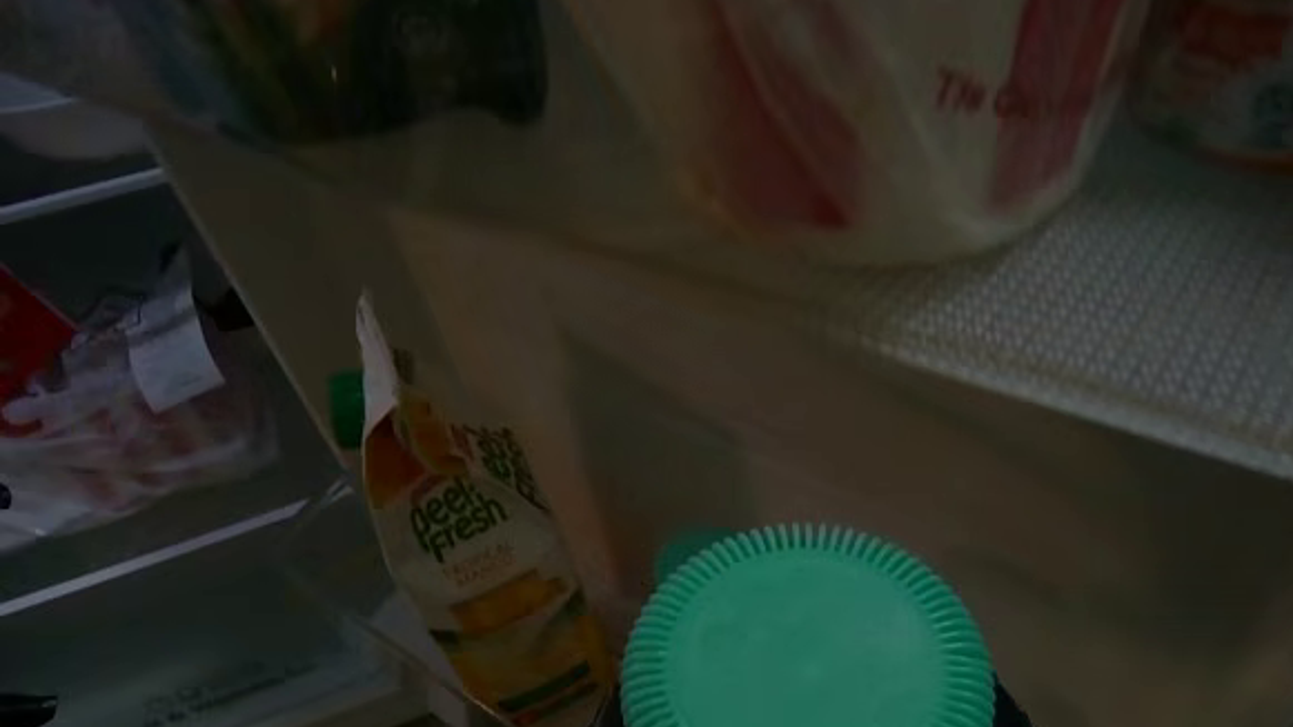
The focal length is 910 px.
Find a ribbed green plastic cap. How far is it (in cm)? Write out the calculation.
Position in the image: (808, 681)
Edges: (624, 715), (991, 715)
Size in the image = 991 - 624 = 367 px
Real size ≈ 2.8 cm
Depth = focal length * real size / size in the image = 910 * 2.8 / 367 = 6.9 cm
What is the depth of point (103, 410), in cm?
43.1
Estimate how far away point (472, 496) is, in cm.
23.7
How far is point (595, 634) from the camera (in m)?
0.28
